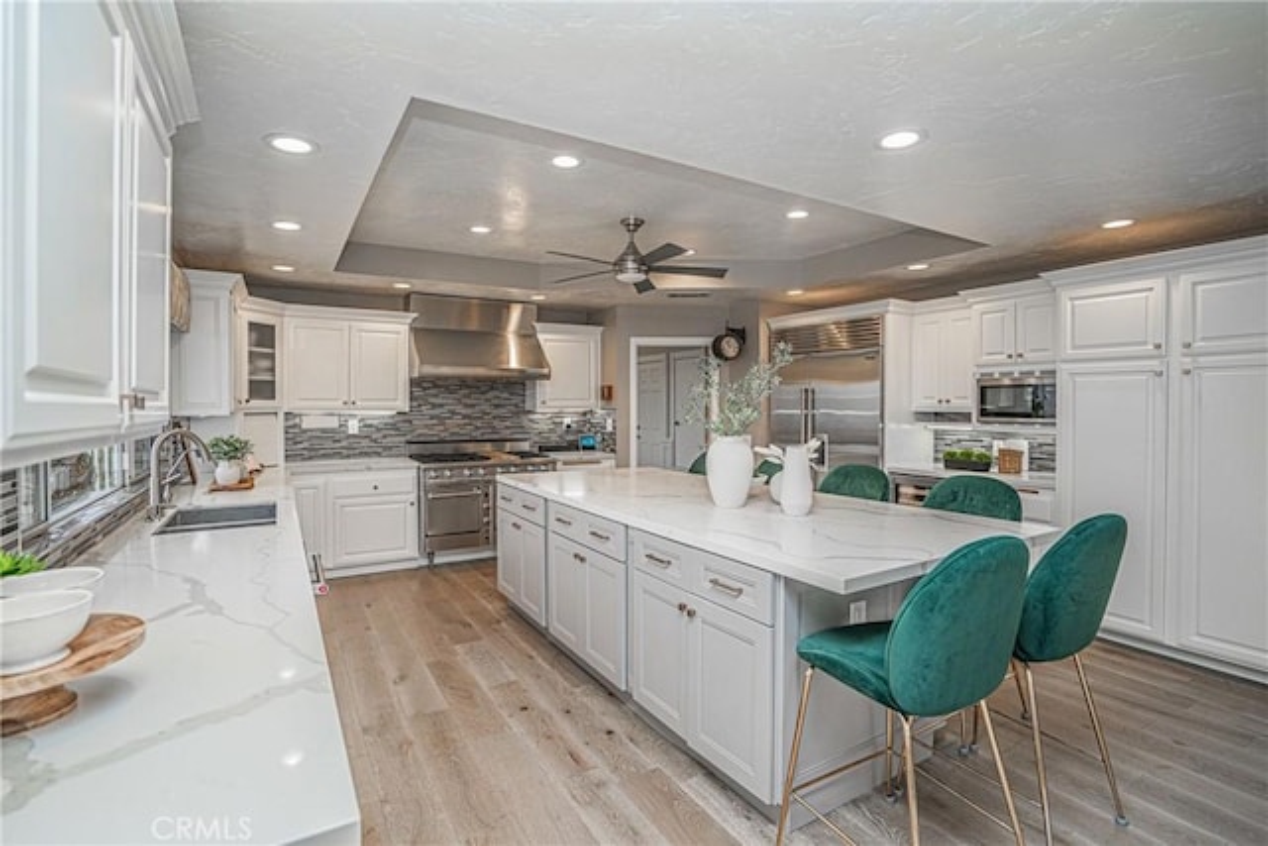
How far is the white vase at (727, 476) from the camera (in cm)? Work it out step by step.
Endpoints: (730, 435), (730, 509)
Real size ~ 32.9 cm
Size in pixels = 509 - 435 = 74 px
Focal length ~ 670 px
Depth = focal length * real size / size in pixels = 670 * 32.9 / 74 = 297.9 cm
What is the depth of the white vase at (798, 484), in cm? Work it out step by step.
Endpoints: (797, 444), (795, 516)
Real size ~ 29.8 cm
Size in pixels = sqrt((797 - 795)**2 + (516 - 444)**2) = 72 px
Depth = focal length * real size / size in pixels = 670 * 29.8 / 72 = 277.3 cm
